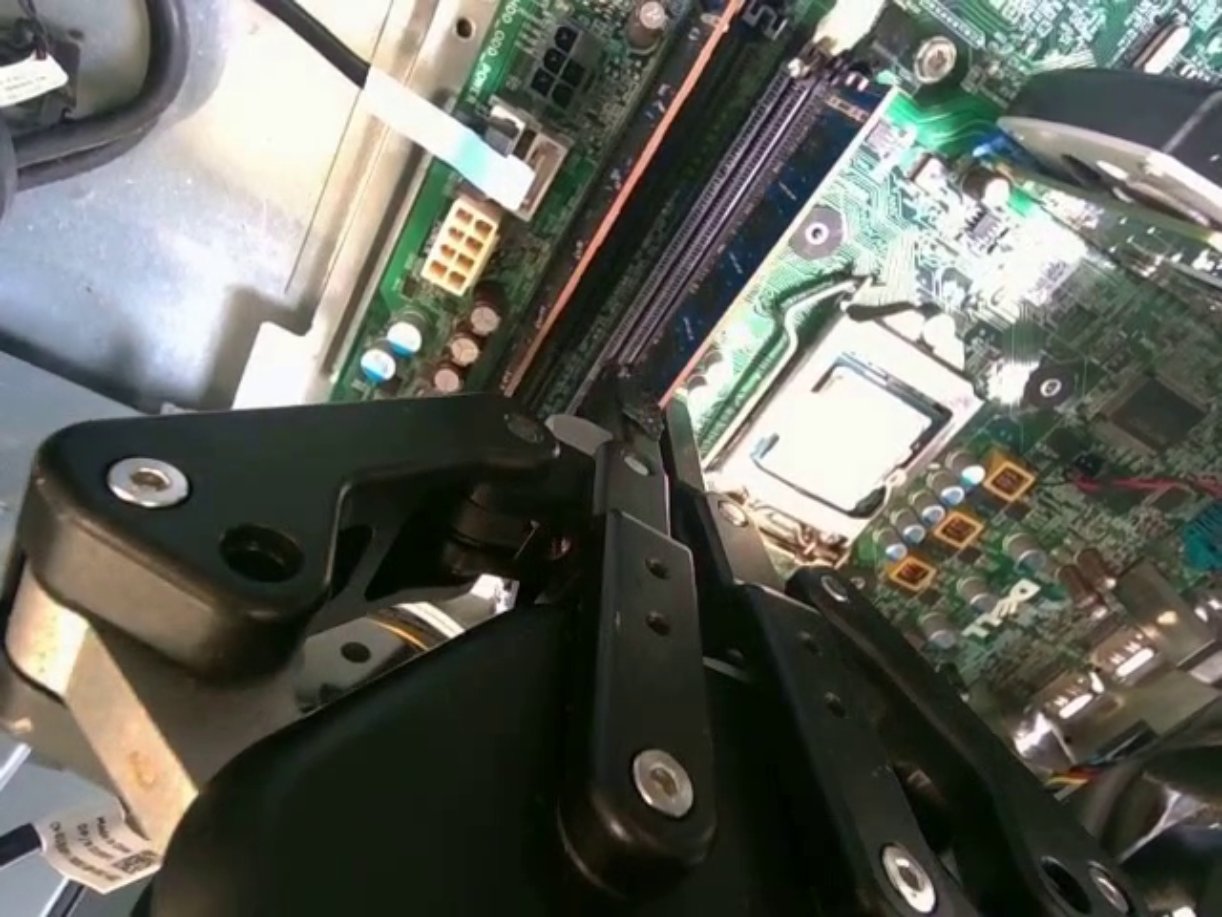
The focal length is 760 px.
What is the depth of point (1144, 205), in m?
0.114
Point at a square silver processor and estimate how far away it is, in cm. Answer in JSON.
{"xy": [863, 411], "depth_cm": 18.7}
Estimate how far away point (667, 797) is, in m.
0.062
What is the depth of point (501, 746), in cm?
6.7
